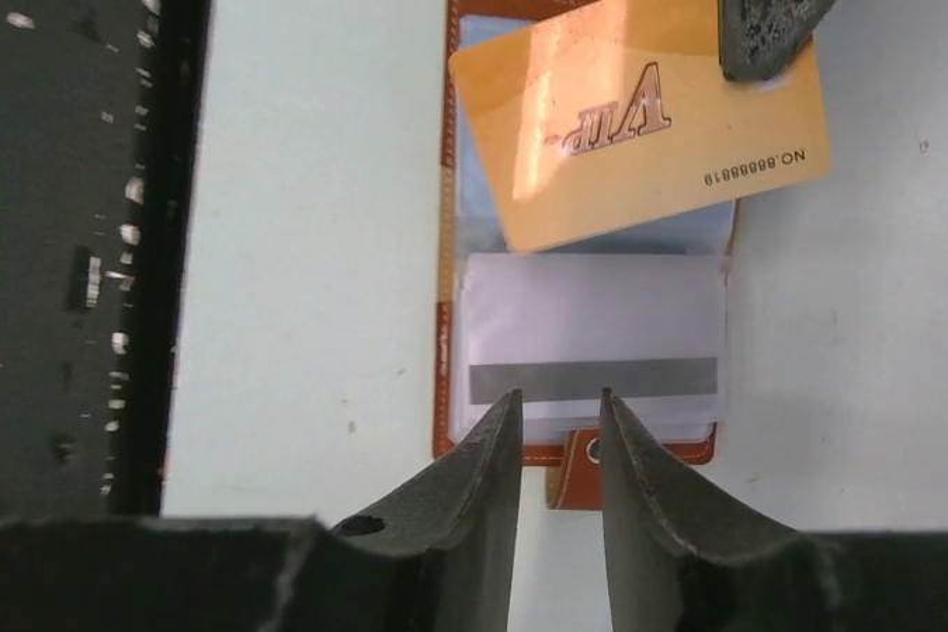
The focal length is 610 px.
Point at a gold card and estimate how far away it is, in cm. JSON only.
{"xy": [620, 139], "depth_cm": 14.6}
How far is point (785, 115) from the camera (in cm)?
14.3
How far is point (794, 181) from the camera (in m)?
0.146
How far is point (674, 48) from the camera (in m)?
0.141
